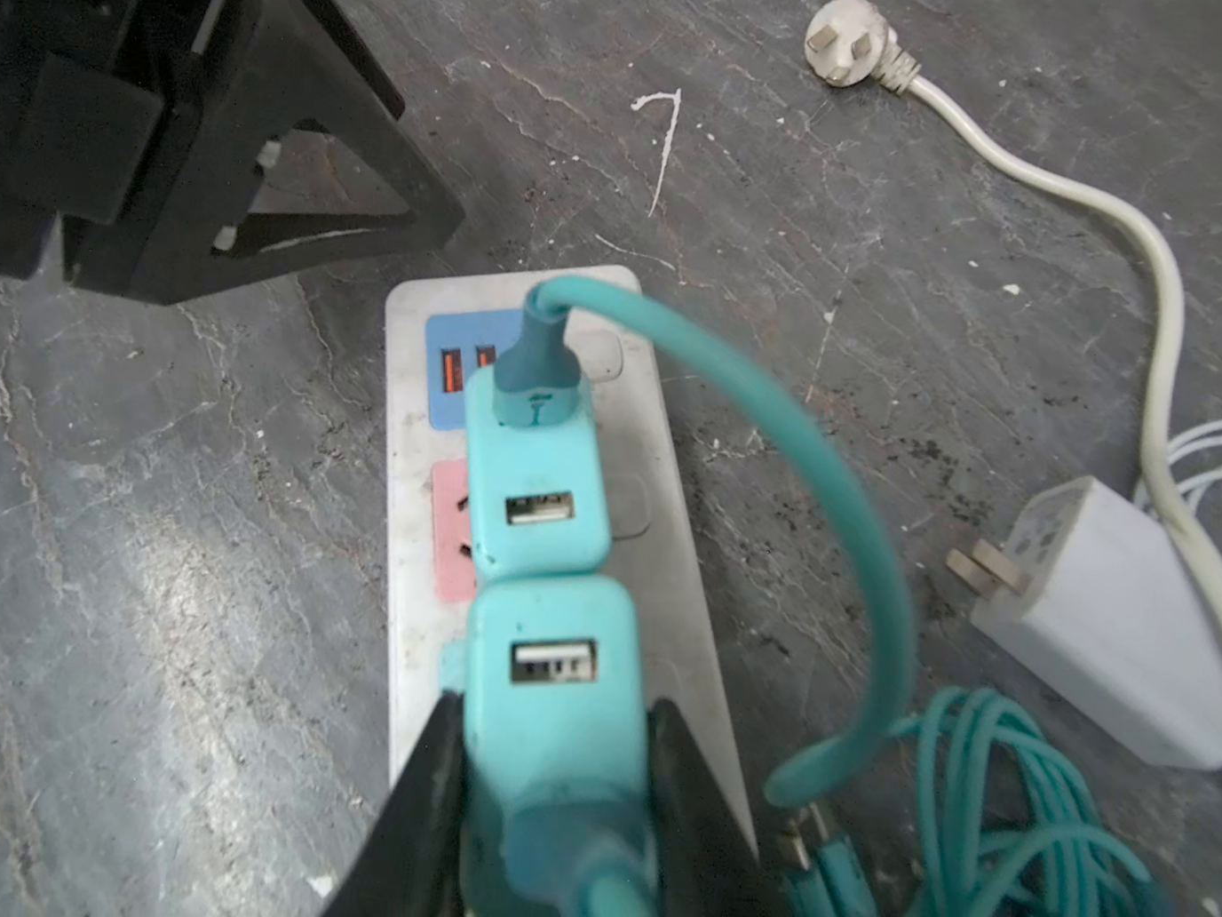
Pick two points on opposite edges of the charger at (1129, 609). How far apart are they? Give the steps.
Real size ≈ 4.7 cm
Edges: (1061, 694), (1176, 552)
Size in the image = √((1176 − 1061)² + (694 − 552)²) = 183 px
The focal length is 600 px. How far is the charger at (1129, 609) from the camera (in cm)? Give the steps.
Depth = focal length × real size ÷ size in the image = 600 × 4.7 ÷ 183 = 15.4 cm
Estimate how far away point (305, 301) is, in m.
0.209
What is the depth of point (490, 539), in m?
0.095
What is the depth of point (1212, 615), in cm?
15.7
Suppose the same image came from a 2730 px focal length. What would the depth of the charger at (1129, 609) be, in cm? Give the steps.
Depth = focal length × real size ÷ size in the image = 2730 × 4.7 ÷ 183 = 70.1 cm
